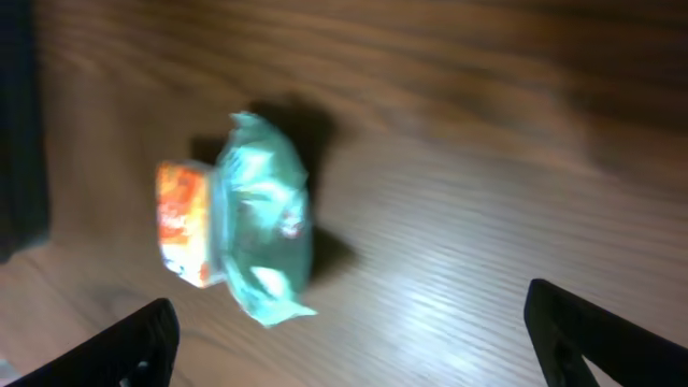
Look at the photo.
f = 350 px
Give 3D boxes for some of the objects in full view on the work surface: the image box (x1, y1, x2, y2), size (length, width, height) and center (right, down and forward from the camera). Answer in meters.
1. green wrapped candy: [213, 113, 316, 327], [0.113, 0.047, 0.045], [-0.036, 0.012, 0.191] m

